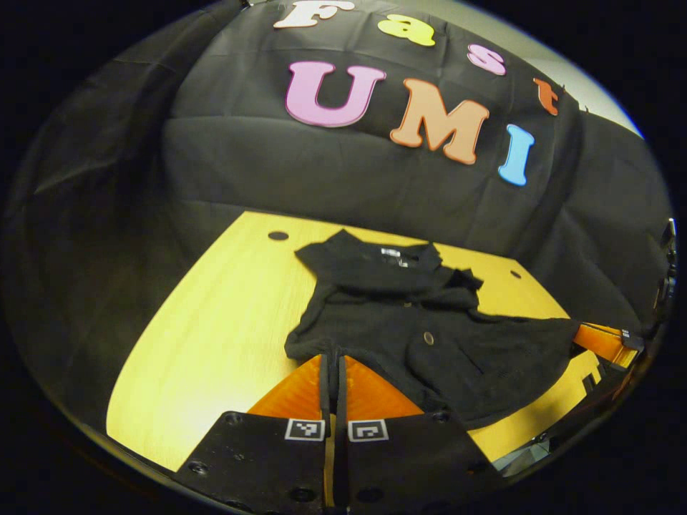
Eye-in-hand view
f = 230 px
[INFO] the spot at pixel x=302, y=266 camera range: 440 millimetres
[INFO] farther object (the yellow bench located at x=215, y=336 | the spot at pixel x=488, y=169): the spot at pixel x=488, y=169
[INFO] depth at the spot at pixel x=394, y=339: 296 millimetres
